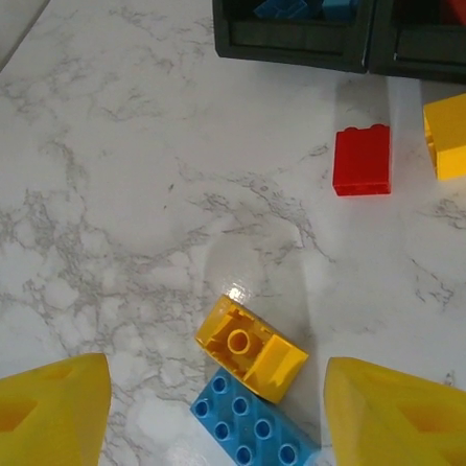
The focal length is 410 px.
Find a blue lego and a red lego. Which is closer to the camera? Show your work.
Blue lego: pixel (251, 436), depth ~ 20.6 cm
Red lego: pixel (363, 159), depth ~ 24.3 cm
Compare the depths: 20.6 < 24.3
Answer: blue lego
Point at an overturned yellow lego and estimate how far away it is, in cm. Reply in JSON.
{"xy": [251, 347], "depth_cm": 22.3}
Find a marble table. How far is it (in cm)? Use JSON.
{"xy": [90, 194], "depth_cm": 36.3}
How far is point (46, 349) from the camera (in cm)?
31.6
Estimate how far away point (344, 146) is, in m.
0.252
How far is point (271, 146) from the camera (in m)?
0.296
